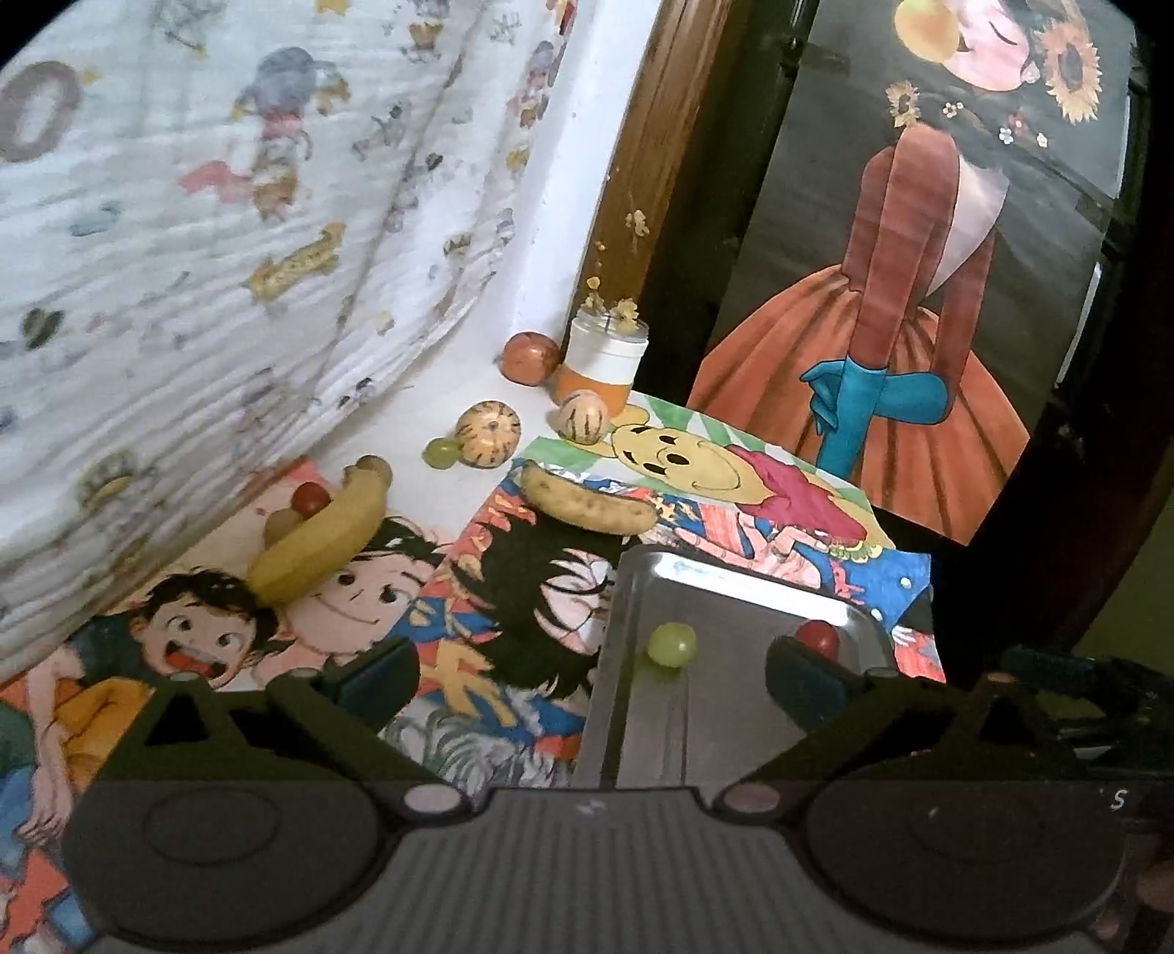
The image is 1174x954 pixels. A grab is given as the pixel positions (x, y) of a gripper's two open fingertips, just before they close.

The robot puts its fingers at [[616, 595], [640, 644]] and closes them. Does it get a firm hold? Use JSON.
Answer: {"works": false, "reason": "finger_hits_object"}

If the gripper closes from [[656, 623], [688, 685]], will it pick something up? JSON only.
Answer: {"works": true}

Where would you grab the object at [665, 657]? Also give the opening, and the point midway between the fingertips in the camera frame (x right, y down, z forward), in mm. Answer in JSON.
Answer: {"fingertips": [[650, 620], [685, 689]], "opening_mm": 53, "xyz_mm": [44, 82, 298]}

